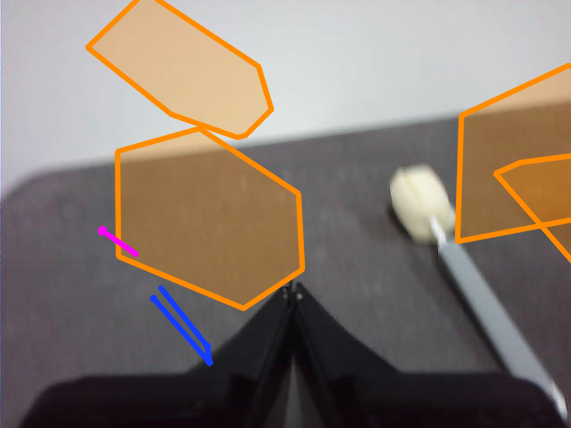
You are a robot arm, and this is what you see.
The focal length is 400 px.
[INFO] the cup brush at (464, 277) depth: 32 cm
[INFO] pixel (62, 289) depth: 39 cm
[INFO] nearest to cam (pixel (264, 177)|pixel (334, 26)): pixel (264, 177)
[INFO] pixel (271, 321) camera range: 10 cm
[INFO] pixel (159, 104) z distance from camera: 70 cm
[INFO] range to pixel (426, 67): 74 cm
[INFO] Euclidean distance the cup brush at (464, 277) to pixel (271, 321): 26 cm
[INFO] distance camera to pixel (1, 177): 69 cm
